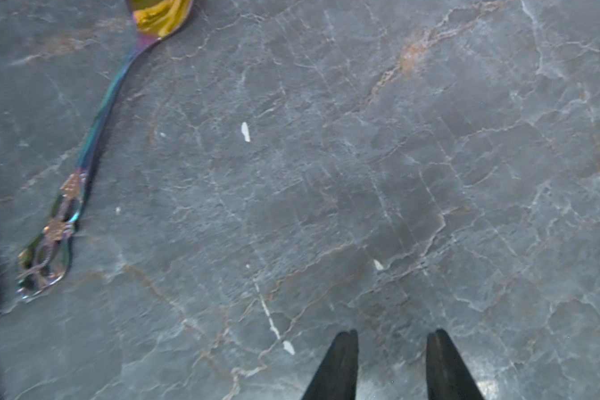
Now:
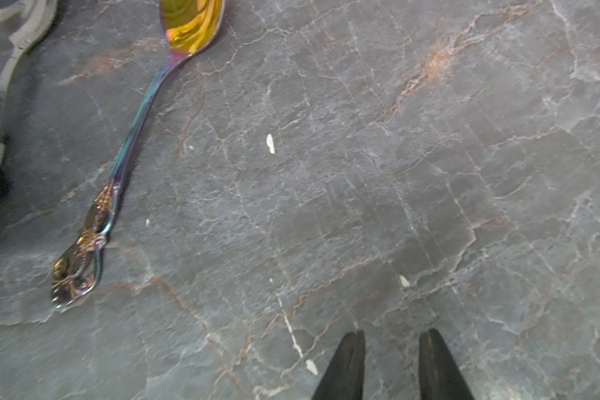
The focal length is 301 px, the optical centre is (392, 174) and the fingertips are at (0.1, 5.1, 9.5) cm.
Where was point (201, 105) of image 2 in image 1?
[172, 91]
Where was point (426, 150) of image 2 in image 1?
[400, 140]
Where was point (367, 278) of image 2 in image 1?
[343, 262]
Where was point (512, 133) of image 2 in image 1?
[481, 125]
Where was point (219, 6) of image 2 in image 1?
out of view
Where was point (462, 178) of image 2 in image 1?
[434, 168]
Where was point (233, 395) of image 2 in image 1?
[211, 377]
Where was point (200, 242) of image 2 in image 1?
[174, 230]
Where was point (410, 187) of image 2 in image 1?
[384, 176]
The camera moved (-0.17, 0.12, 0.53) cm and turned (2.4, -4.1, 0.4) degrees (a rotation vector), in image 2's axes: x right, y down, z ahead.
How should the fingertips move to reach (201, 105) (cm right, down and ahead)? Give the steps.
Same point in image 1: (172, 91)
Lens distortion: small
Corrected for the turn = (172, 91) rotated by (-2.4, 4.1, -0.4) degrees = (205, 109)
Shift in x = 205 - 201 = 4 px, too small to triangulate
Depth by eye ≈ 14.3 cm
Right of the camera ≈ -9.1 cm
Down from the camera ≈ -3.1 cm
From the fingertips = (right, down, depth) - fingertips = (-9.1, -3.1, 14.3) - (0.1, 5.1, 9.5) = (-9.2, -8.2, 4.8) cm
Would closing now pinch that exact spot? no
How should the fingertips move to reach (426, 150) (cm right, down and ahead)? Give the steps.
Same point in image 1: (400, 140)
Lens distortion: small
Corrected for the turn = (400, 140) rotated by (-2.4, 4.1, -0.4) degrees = (421, 152)
Shift in x = 421 - 426 = -5 px, too small to triangulate
Depth by eye ≈ 13.5 cm
Right of the camera = (x - centre x) · depth / focal length = (426 - 392) · 13.5 / 301 = 1.5 cm
Down from the camera = (y - centre y) · depth / focal length = (150 - 174) · 13.5 / 301 = -1.1 cm
From the fingertips = (right, down, depth) - fingertips = (1.5, -1.1, 13.5) - (0.1, 5.1, 9.5) = (1.4, -6.2, 4.0) cm
Would closing now pinch that exact spot? no
